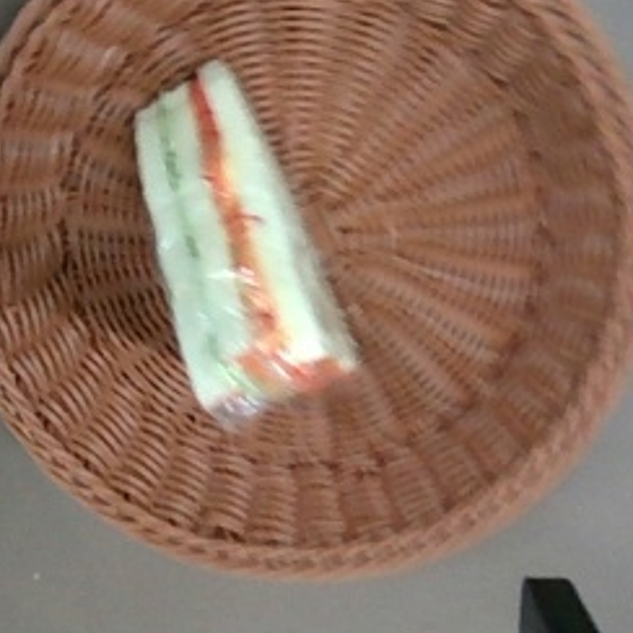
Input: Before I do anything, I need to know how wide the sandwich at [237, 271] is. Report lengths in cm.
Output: 5.5 cm.
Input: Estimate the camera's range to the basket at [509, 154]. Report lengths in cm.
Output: 44.3 cm.
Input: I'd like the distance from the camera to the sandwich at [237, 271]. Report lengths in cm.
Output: 36.7 cm.
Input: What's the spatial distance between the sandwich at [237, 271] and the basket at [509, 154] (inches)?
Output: 5.8 in.
